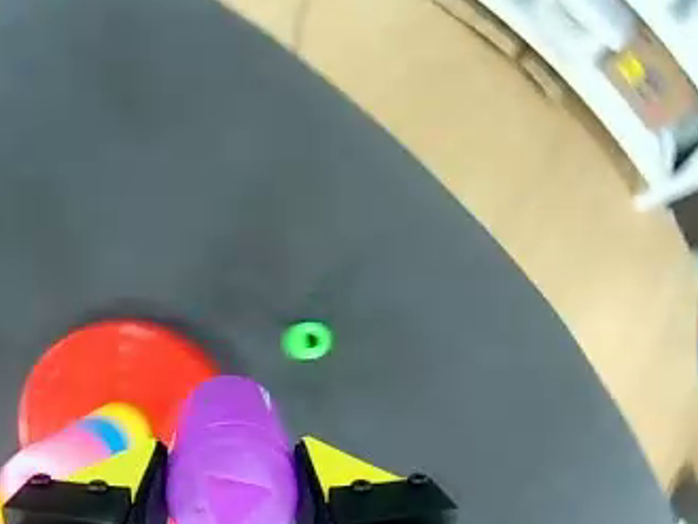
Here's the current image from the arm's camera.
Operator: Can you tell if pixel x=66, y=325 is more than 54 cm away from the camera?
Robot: No
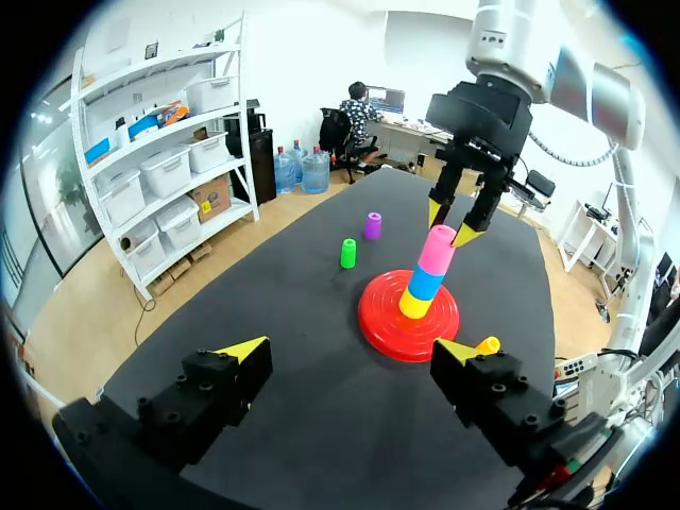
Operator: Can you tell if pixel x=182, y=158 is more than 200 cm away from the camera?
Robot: No
